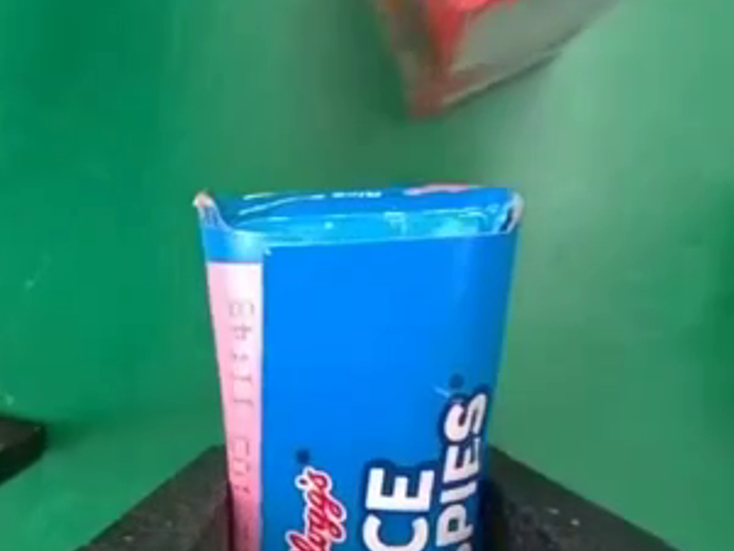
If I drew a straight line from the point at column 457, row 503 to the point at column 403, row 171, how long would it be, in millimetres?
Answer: 161 millimetres
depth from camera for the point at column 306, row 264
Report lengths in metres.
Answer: 0.078 metres
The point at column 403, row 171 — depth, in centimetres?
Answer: 23.5 centimetres
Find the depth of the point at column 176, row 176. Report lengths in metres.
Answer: 0.236 metres
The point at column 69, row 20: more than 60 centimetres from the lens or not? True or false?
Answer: false
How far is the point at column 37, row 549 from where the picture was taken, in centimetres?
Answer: 24.2 centimetres
